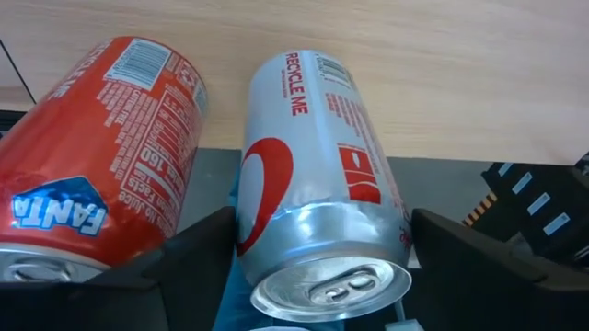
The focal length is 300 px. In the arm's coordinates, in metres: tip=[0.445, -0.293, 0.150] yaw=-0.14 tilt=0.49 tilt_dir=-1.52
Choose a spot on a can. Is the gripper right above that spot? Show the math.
Can: at (324, 246)
Going straight down, the gripper lands at: (324, 220)
Gap right in the picture ≈ -0.004 m
Gap up in the picture ≈ 0.015 m (measured parallel to the ground, though from here the point appears below the landing spot)
Picture right, in the arm's axes = (cos(yaw), sin(yaw)) = (cos(-0.14), sin(-0.14)) = (0.990, -0.140)
Picture up, in the arm's axes = (-sin(yaw), cos(yaw)) = (0.140, 0.990)
Move = gap right × picture right + gap up × picture up = -0.004 × (0.990, -0.140) + 0.015 × (0.140, 0.990) = (-0.002, 0.015) m
Goal = tip + move = (0.445, -0.293) + (-0.002, 0.015) = (0.443, -0.278) m
Length of the move = √((-0.002)² + 0.015²) = 0.015 m
Lined up (within 0.02 m)? 0.015 < 0.02, so yes
